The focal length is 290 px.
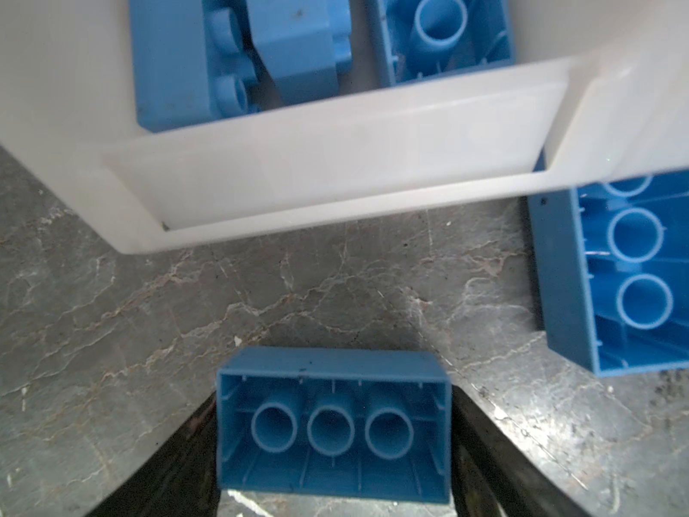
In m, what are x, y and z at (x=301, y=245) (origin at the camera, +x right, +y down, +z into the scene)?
(-0.016, -0.005, 0.102)

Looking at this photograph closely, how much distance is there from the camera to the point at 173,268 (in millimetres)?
105

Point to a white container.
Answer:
(327, 178)

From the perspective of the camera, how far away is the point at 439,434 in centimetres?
8.2

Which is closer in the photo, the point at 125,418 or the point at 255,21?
the point at 255,21

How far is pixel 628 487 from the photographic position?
100 millimetres

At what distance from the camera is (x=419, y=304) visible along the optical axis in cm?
10.1

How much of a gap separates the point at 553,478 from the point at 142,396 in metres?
0.15

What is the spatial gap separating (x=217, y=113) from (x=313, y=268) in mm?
53

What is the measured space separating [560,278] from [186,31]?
115mm

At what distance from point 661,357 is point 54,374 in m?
0.20

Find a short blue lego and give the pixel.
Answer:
[333,425]

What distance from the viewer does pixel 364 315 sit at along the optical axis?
0.336 feet

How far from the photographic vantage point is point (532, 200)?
0.09m

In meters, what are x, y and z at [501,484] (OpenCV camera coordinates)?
(0.034, 0.045, 0.065)

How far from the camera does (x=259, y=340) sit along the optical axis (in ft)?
0.34

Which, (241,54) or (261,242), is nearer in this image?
(241,54)

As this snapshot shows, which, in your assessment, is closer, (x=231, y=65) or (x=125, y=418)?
(x=231, y=65)

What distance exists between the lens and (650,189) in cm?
8.0
